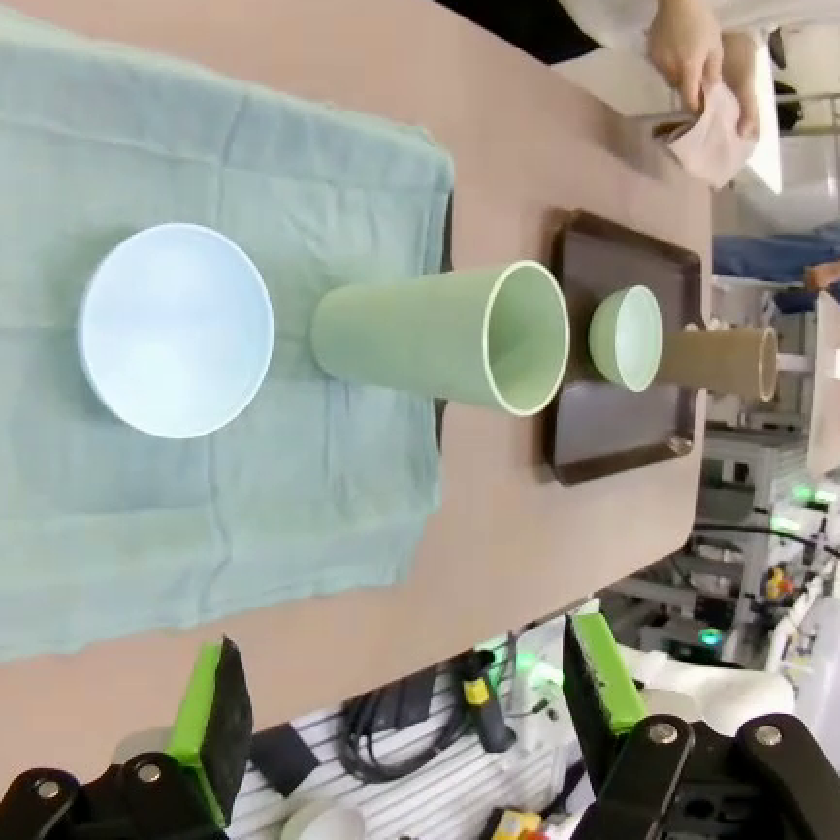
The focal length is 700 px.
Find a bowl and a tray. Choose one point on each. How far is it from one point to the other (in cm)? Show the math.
Bowl: pixel (177, 317), depth: about 38.4 cm
Tray: pixel (604, 427), depth: about 80.5 cm
Offset across the image: about 40.5 cm
Depth offset = 80.5 - 38.4 = 42.1 cm
Straight-line distance = sqrt(offset across the image^2 + depth offset^2) = sqrt(40.5^2 + 42.1^2) = 58.4 cm
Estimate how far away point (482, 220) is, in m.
0.669
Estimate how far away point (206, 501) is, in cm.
45.1
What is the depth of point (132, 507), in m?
0.415
